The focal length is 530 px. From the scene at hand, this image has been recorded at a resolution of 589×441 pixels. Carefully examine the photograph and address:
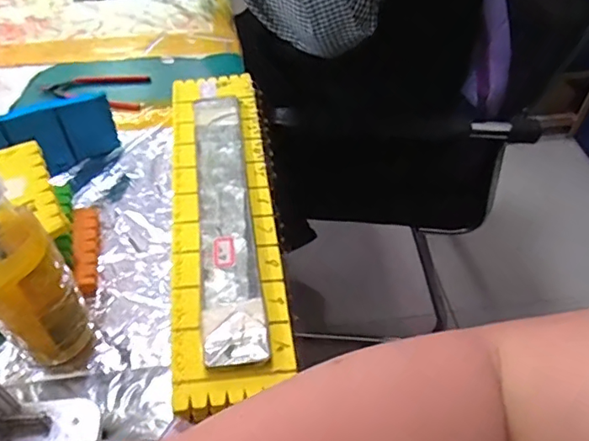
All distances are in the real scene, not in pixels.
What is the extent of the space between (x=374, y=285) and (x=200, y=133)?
0.926 metres

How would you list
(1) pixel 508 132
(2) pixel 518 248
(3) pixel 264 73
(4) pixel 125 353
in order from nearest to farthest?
1. (4) pixel 125 353
2. (1) pixel 508 132
3. (3) pixel 264 73
4. (2) pixel 518 248

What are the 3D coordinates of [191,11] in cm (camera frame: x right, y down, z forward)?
(-13.3, -26.9, 68.7)

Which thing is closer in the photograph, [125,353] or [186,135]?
[125,353]

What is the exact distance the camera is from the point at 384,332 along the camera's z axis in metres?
1.215

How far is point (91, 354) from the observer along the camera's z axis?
37.9 centimetres

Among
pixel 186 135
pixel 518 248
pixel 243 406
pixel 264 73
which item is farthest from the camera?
pixel 518 248

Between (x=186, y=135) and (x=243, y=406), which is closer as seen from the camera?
(x=243, y=406)

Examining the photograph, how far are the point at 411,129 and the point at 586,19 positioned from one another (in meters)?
0.594

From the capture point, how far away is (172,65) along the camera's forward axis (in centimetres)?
62.3

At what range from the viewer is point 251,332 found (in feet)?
1.154

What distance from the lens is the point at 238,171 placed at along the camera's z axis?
456mm

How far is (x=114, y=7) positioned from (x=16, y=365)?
0.516 m

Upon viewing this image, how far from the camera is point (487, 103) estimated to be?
0.705 meters

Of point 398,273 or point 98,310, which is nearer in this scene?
point 98,310

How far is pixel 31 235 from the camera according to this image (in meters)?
0.302

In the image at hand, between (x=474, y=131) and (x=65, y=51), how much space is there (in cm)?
53.1

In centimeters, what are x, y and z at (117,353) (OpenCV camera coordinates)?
(-12.6, 9.4, 37.9)

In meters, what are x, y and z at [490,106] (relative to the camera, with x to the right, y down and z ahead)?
(0.261, -0.152, 0.710)

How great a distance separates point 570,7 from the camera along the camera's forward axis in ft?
3.514

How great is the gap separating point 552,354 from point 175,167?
33.6 cm

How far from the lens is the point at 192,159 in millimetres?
470

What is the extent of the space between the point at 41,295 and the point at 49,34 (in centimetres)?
46.8
